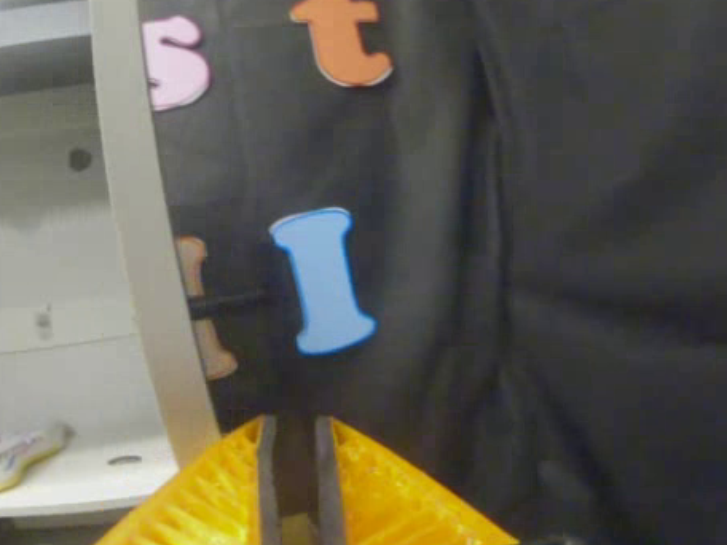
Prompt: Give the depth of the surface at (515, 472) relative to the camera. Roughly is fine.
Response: The camera sees the surface at (515, 472) at a depth of 44 in.

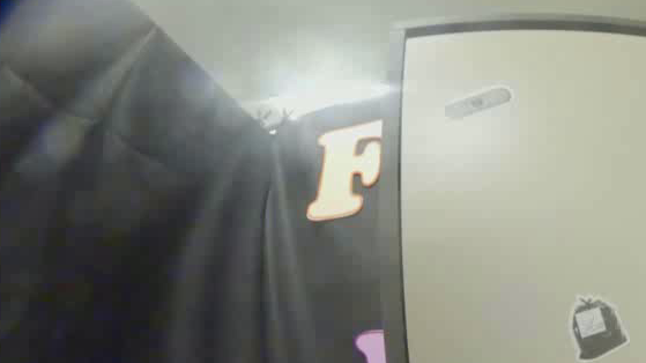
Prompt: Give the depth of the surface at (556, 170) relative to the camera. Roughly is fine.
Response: The camera sees the surface at (556, 170) at a depth of 9 in.

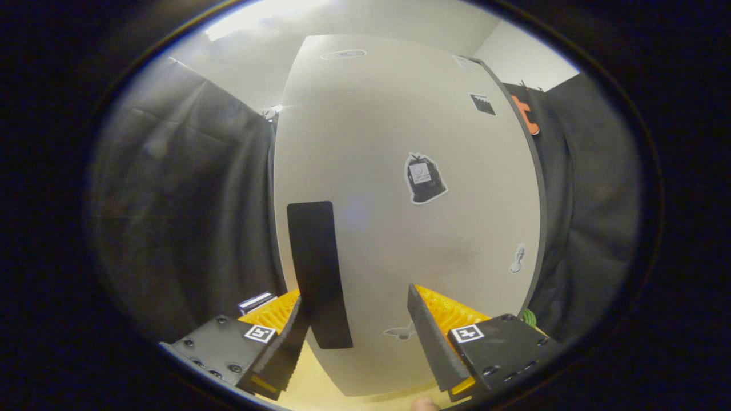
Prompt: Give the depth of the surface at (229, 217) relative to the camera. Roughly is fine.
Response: The camera sees the surface at (229, 217) at a depth of 25 in.

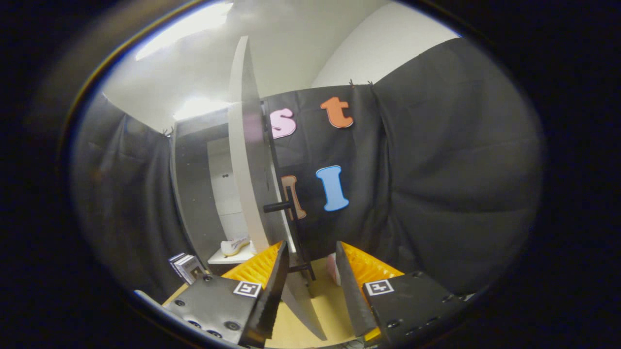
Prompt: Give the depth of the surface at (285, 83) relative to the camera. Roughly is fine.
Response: The camera sees the surface at (285, 83) at a depth of 90 in.

